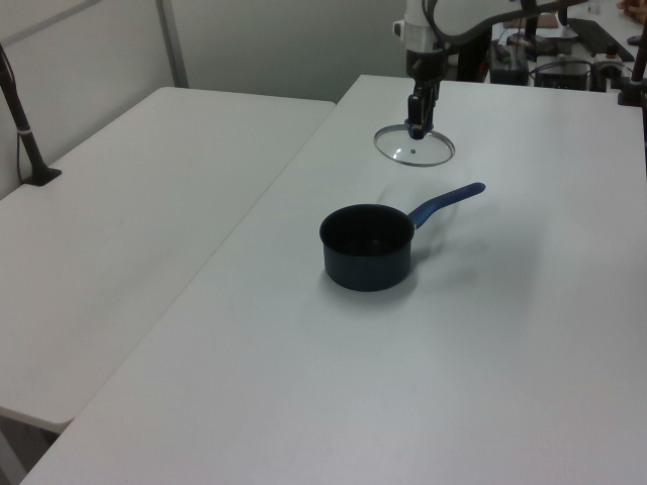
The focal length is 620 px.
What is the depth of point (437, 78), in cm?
115.1
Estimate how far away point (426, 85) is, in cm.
116.1
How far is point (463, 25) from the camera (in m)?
0.963
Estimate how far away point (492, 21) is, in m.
0.951
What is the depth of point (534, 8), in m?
0.918
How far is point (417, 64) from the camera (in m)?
1.139
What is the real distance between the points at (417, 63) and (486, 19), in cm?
20.3
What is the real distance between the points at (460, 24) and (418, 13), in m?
0.141
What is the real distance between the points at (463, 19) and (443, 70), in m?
0.196
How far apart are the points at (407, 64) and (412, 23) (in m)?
0.084
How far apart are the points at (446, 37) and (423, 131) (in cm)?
24.9
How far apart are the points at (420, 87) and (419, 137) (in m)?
0.105
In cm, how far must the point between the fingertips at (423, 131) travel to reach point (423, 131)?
4.0
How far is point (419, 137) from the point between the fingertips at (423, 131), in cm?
4.1
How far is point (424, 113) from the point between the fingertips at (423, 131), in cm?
6.9
